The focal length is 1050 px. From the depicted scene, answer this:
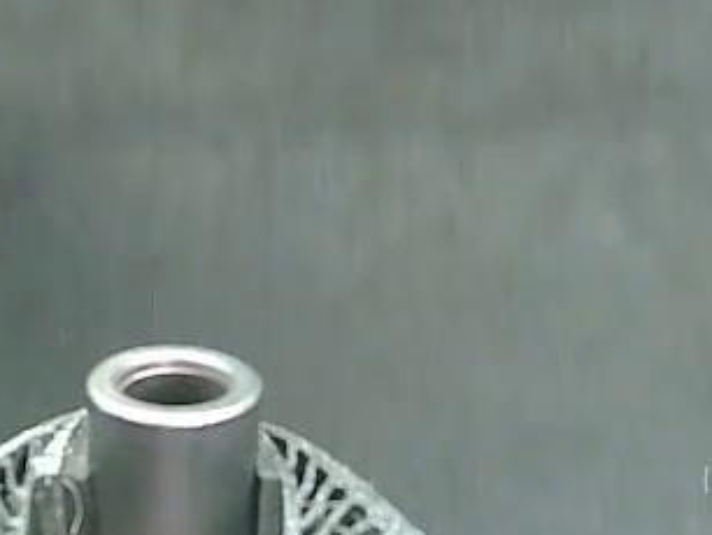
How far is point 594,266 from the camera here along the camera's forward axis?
0.306 metres

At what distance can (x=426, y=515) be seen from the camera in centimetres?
28.1

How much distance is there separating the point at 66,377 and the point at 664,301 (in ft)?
0.543

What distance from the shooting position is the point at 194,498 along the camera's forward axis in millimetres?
117

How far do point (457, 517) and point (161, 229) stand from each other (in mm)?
115

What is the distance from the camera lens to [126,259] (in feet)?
0.996

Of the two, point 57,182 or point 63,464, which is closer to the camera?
point 63,464

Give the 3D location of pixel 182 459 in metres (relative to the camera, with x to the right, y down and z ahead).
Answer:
(-0.019, 0.021, 0.115)

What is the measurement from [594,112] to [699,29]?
0.042m

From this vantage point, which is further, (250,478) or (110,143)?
(110,143)

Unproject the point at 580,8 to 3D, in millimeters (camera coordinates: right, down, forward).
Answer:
(66, -78, 334)

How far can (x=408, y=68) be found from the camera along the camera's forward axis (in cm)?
32.6

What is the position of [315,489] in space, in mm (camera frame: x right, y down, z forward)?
(-5, 25, 119)

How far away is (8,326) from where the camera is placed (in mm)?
295

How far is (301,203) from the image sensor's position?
1.019 ft

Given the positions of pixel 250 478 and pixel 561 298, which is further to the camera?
pixel 561 298

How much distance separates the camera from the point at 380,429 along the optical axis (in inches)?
11.36

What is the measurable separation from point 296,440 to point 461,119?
0.208 meters

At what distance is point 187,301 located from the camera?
300 millimetres

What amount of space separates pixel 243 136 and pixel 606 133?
0.105m

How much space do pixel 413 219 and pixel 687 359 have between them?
0.081 m
